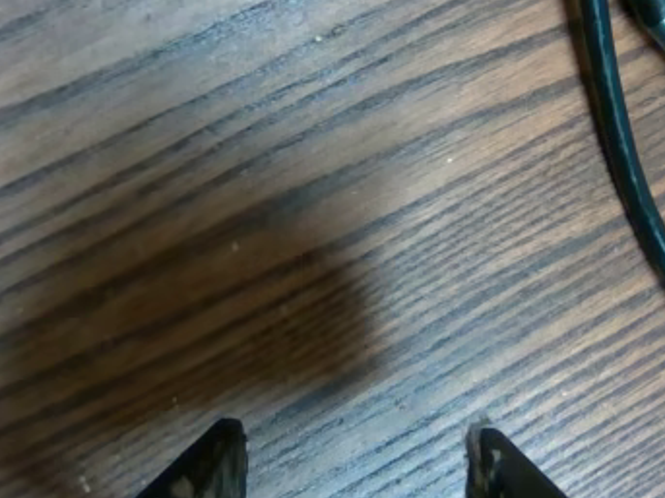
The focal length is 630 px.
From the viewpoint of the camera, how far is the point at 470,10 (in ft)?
0.360

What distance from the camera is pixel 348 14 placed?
4.20 inches

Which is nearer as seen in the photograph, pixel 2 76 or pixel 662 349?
pixel 2 76

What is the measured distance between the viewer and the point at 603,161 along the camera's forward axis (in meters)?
0.117

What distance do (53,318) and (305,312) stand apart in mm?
42

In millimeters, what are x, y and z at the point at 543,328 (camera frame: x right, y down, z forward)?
(41, 15, 120)

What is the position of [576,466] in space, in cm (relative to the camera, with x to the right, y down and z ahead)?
(5.0, 4.4, 12.6)

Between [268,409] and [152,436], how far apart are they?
0.020 metres

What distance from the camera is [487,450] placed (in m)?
0.084

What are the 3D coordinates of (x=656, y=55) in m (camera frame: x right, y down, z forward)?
(0.062, -0.037, 0.116)

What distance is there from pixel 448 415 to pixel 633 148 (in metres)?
0.061

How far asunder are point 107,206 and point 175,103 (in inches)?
0.80

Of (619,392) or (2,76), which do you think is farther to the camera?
(619,392)

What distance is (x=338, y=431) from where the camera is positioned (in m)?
0.117

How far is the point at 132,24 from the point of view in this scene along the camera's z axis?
0.102 meters

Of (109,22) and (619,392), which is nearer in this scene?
(109,22)

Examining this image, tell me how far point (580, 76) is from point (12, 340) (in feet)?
0.360

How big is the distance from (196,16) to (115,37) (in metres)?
0.013

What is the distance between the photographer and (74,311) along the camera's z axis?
0.107 meters

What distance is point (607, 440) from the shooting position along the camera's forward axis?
126mm

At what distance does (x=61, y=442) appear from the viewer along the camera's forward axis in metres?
0.110
